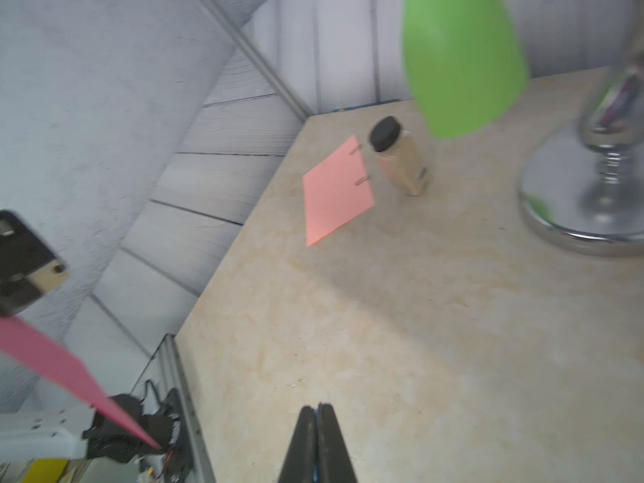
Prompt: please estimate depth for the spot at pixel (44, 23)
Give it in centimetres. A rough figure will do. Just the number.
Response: 50

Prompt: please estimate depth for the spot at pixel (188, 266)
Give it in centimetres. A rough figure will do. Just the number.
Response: 72

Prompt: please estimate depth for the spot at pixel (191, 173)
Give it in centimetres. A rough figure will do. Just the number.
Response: 68

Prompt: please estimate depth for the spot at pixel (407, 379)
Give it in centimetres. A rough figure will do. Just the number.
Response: 29

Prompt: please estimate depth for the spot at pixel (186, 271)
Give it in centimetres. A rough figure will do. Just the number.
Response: 72

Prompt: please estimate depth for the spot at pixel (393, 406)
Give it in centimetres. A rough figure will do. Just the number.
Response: 29

